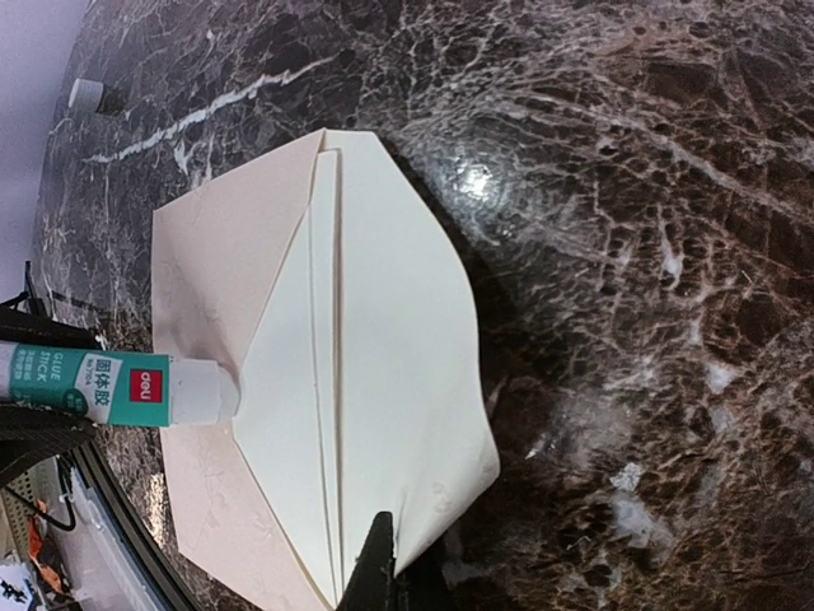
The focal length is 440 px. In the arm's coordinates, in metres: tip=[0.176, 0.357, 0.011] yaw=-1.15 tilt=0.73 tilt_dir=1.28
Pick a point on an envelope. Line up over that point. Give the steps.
Envelope: pixel (307, 273)
Where the gripper would land: (403, 522)
Gap right in the picture ≈ -0.029 m
Gap up in the picture ≈ 0.060 m
Picture right, in the arm's axes = (cos(yaw), sin(yaw)) = (cos(-1.15), sin(-1.15)) = (0.408, -0.913)
Picture up, in the arm's axes = (-sin(yaw), cos(yaw)) = (0.913, 0.408)
Move = gap right × picture right + gap up × picture up = -0.029 × (0.408, -0.913) + 0.060 × (0.913, 0.408) = (0.043, 0.051) m
Target = tip + move = (0.176, 0.357) + (0.043, 0.051) = (0.219, 0.408) m
Distance to move = √(0.043² + 0.051²) = 0.067 m
Lined up already (within 0.02 m)? 0.067 ≥ 0.02, so no
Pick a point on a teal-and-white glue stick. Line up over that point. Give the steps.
Teal-and-white glue stick: pixel (129, 388)
Where the gripper would land: (403, 522)
Gap right in the picture ≈ -0.073 m
Gap up in the picture ≈ 0.028 m
Picture right, in the arm's axes = (cos(yaw), sin(yaw)) = (cos(-1.15), sin(-1.15)) = (0.408, -0.913)
Picture up, in the arm's axes = (-sin(yaw), cos(yaw)) = (0.913, 0.408)
Move = gap right × picture right + gap up × picture up = -0.073 × (0.408, -0.913) + 0.028 × (0.913, 0.408) = (-0.004, 0.078) m
Target = tip + move = (0.176, 0.357) + (-0.004, 0.078) = (0.172, 0.435) m
Distance to move = √((-0.004)² + 0.078²) = 0.078 m
Lined up already (within 0.02 m)? 0.078 ≥ 0.02, so no
